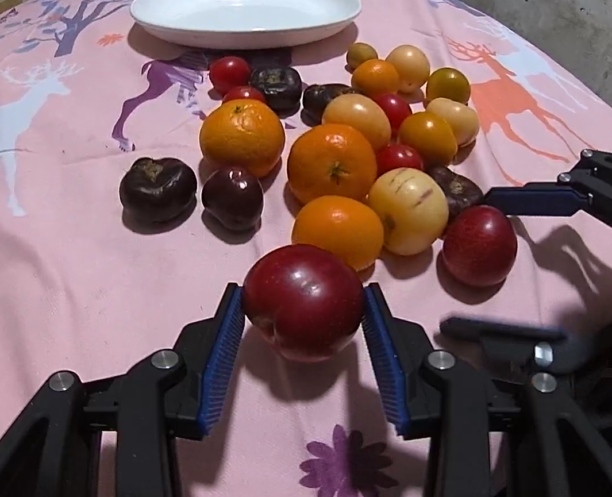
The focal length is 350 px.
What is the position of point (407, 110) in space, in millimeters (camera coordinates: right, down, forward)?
(70, -93, 222)

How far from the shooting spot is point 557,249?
180mm

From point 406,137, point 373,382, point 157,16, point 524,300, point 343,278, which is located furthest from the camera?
point 157,16

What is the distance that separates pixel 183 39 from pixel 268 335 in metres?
0.265

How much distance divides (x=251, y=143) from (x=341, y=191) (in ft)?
0.171

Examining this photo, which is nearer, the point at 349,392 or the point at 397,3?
the point at 349,392

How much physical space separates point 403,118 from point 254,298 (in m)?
0.171

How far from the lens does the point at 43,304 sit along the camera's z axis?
130 mm

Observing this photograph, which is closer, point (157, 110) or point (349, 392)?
point (349, 392)

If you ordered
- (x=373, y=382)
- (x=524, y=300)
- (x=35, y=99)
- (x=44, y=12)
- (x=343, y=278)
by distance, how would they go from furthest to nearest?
(x=44, y=12)
(x=35, y=99)
(x=524, y=300)
(x=373, y=382)
(x=343, y=278)

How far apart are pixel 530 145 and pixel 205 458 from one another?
31.3 centimetres

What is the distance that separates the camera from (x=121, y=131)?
211 mm

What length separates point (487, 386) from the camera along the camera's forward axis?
74 mm

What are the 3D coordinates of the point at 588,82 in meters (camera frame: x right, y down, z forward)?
(1.196, -0.645, 1.002)

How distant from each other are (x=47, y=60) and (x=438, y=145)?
40.1cm

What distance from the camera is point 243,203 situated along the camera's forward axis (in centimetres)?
16.4

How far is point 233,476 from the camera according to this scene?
0.344 ft

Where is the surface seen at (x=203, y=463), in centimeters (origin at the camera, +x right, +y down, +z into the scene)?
(-3.6, 7.9, 10.6)

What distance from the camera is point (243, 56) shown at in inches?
10.99

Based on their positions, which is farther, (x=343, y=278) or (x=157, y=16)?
(x=157, y=16)

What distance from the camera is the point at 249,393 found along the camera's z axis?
128 mm

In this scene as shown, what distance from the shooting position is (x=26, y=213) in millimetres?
159

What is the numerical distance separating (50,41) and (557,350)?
54.3 centimetres
